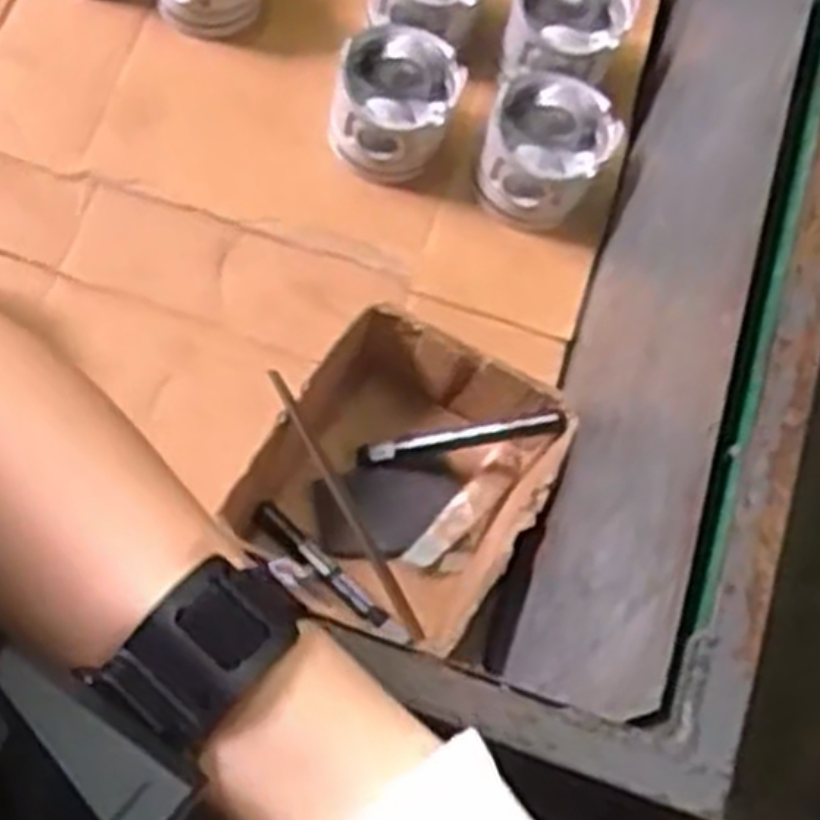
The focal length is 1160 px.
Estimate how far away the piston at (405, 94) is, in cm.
90.5
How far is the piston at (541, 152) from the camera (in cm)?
91.1
